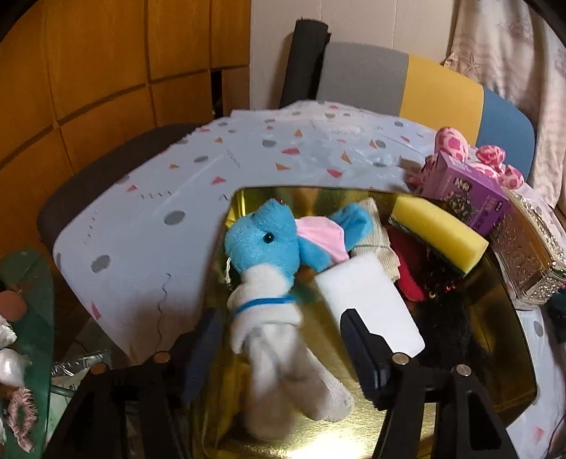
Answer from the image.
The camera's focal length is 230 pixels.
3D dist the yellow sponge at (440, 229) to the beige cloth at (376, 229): 7.3 cm
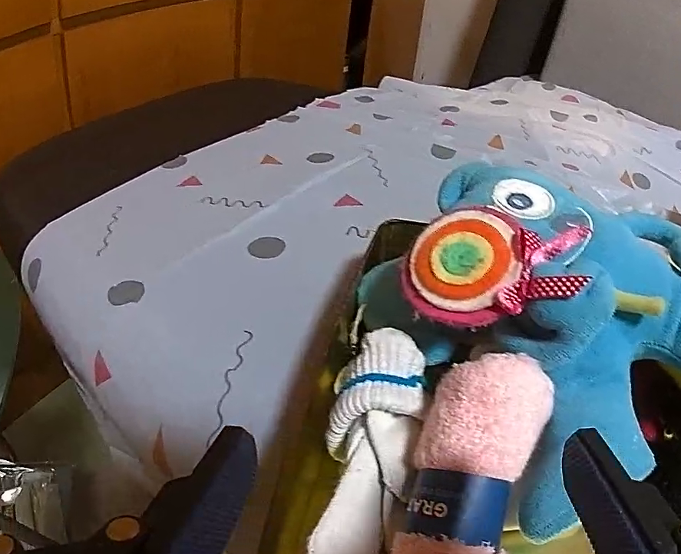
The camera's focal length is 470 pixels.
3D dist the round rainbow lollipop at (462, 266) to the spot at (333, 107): 52.4 cm
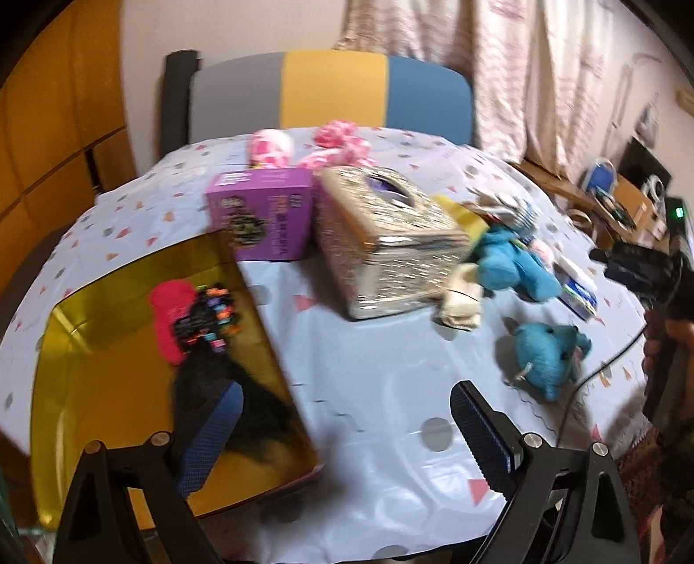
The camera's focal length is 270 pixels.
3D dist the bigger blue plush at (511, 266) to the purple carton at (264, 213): 30.1 cm
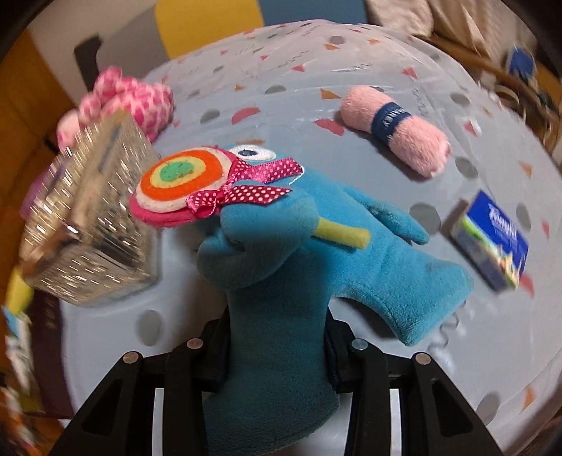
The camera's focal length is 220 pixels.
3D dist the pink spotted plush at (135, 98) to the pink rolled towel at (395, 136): 31.5 cm
